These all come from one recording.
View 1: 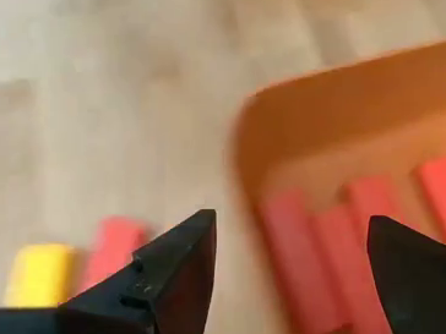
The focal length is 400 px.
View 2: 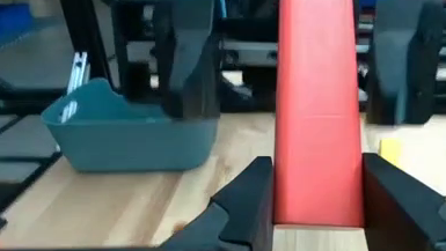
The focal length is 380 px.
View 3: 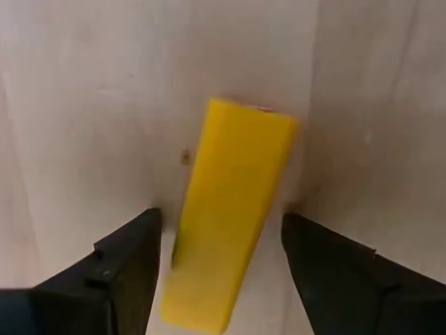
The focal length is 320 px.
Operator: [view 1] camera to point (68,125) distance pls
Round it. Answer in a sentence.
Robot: As far as I can tell, point (68,125) is 0.25 metres from the camera.
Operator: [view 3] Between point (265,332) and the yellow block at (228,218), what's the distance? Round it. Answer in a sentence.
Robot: The yellow block at (228,218) lies at a distance from point (265,332) of about 0.06 metres.
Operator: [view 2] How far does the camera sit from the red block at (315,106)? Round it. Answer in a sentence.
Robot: The camera sees the red block at (315,106) at a depth of 0.11 metres.
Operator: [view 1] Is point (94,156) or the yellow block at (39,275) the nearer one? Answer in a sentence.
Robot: Of point (94,156) and the yellow block at (39,275), the camera is closer to the yellow block at (39,275).
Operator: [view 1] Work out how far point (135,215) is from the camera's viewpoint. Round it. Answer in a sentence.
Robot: Point (135,215) sits 0.23 metres from the camera.
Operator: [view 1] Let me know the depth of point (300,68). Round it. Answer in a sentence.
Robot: The distance between the lens and point (300,68) is 0.26 metres.
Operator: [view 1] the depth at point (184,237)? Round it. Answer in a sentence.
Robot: Point (184,237) sits 0.09 metres from the camera.
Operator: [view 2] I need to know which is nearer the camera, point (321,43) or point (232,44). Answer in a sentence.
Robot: Measured from the camera, the closer of point (321,43) and point (232,44) is point (321,43).
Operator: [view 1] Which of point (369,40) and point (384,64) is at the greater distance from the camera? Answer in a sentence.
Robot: Out of point (369,40) and point (384,64), the one further from the camera is point (369,40).
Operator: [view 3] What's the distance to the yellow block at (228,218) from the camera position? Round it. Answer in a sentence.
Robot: The depth of the yellow block at (228,218) is 0.10 metres.
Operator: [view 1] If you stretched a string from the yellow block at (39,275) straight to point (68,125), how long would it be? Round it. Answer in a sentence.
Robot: The yellow block at (39,275) and point (68,125) are 0.09 metres apart.
